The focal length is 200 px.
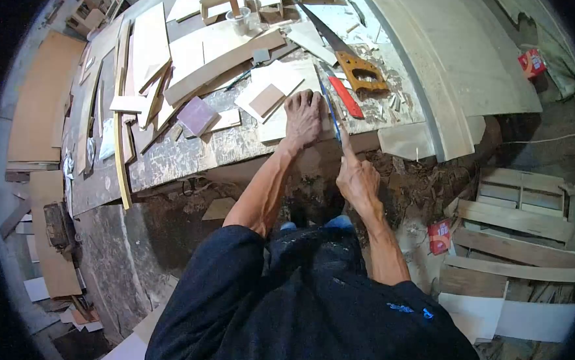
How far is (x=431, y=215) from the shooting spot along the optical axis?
125.4 cm

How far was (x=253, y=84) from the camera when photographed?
495 mm

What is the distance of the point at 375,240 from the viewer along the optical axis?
33.0 centimetres

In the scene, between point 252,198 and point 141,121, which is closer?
point 252,198

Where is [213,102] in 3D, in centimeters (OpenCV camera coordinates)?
(-21.0, -21.7, 50.7)

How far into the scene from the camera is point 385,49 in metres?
0.50

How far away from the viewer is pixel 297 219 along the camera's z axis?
1.33 m

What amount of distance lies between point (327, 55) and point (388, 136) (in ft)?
0.94

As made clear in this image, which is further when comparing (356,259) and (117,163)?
(117,163)

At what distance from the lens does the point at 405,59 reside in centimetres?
46.8

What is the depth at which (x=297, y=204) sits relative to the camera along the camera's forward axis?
1335 mm

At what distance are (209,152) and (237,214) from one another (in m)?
0.27

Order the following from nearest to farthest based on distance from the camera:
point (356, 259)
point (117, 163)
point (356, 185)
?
point (356, 185) → point (356, 259) → point (117, 163)

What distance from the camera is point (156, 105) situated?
1.597 ft

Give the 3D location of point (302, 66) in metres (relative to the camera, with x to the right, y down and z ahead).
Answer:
(0.037, -0.312, 0.489)

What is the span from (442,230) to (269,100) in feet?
5.09

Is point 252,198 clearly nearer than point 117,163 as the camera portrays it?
Yes

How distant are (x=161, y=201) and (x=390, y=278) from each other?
168.7 cm

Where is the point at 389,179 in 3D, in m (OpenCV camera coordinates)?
(0.742, -0.004, 1.333)

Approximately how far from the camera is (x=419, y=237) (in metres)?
1.28

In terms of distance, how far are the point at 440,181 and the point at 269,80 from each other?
1.52 m

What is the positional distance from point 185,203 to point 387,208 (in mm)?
1532

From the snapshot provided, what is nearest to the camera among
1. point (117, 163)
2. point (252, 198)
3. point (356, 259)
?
point (252, 198)
